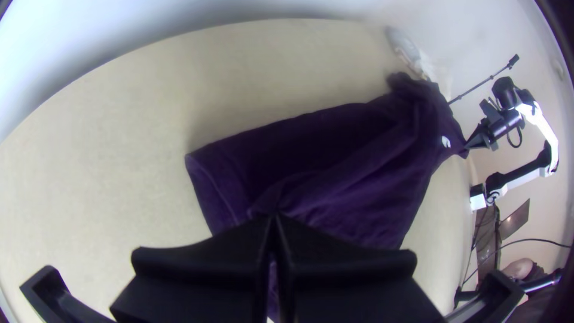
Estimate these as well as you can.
**Question:** Given the surface at <410, 228> and the surface at <116, 115>, return the one farther from the camera. Answer in JSON.
**Answer:** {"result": "surface at <410, 228>"}

**Question:** Given the surface at <165, 118> and the surface at <258, 76>, return the one farther from the camera. Answer in JSON.
**Answer:** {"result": "surface at <258, 76>"}

**Question:** Given the surface at <181, 69> and the surface at <243, 49>, return the one farther from the camera. Answer in JSON.
**Answer:** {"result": "surface at <243, 49>"}

**Question:** From the camera, how far is the surface at <180, 224>? [millimeters] Answer in JSON.
**Answer:** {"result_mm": 148}

